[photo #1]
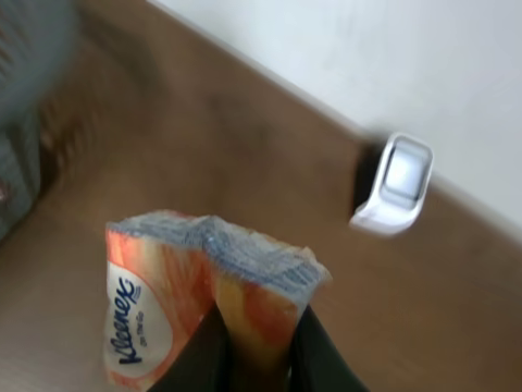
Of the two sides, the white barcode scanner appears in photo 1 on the right.
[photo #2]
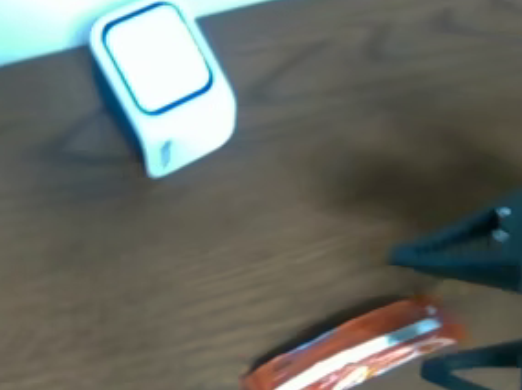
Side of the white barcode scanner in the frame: left.
